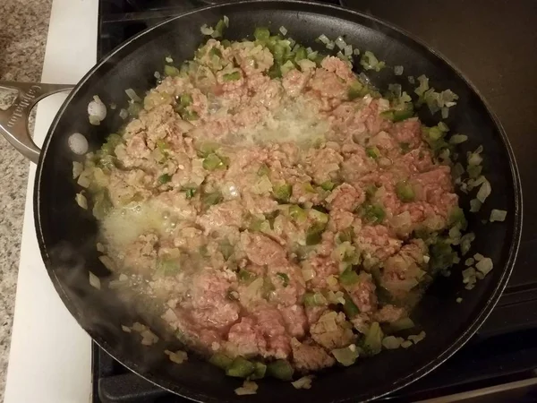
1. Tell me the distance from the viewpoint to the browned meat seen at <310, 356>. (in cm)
42.0 centimetres
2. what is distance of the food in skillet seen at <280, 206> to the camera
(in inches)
18.5 inches
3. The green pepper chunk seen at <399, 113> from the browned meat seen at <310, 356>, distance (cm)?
17.6 centimetres
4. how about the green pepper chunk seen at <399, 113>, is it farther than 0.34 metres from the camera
yes
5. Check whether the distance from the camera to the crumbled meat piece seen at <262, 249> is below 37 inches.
yes
